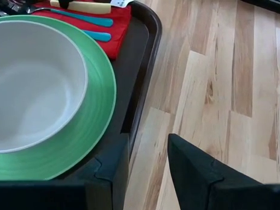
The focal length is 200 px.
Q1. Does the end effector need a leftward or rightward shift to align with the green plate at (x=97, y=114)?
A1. Aligning the TCP with the green plate at (x=97, y=114) requires a shift to the left.

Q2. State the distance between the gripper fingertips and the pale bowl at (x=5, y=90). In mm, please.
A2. From the end effector fingertips to the pale bowl at (x=5, y=90) it is 252 mm.

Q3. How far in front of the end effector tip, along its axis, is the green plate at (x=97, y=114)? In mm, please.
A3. The remaining forward travel before the fingers are even with the green plate at (x=97, y=114) is 148 mm.

